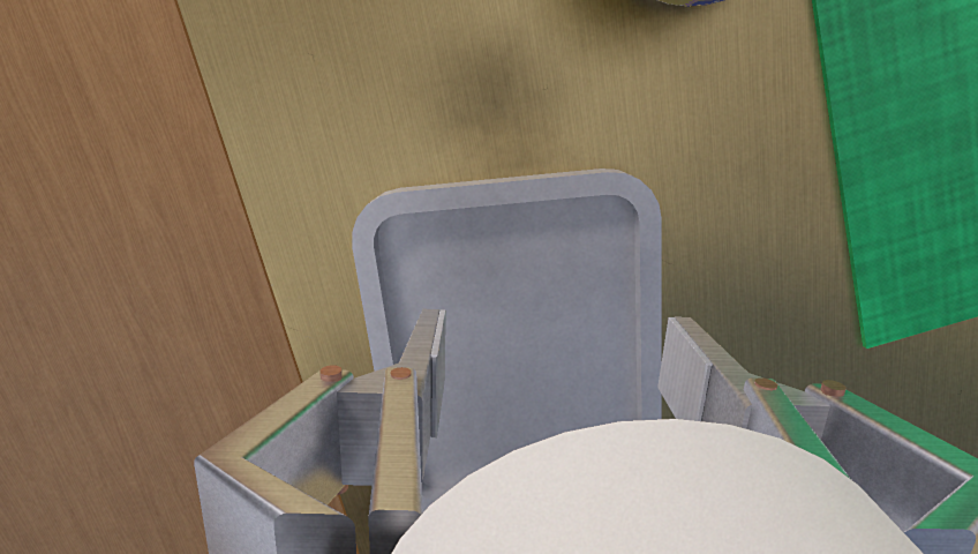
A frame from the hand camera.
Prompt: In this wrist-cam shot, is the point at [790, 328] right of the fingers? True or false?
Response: true

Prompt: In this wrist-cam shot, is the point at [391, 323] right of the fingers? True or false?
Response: false

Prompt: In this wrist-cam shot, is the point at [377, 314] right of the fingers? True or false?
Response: false

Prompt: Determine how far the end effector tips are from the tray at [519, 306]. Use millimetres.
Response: about 52 mm

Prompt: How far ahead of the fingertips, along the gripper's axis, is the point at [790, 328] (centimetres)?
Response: about 5.2 cm

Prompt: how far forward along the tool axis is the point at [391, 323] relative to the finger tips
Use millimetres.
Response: about 52 mm

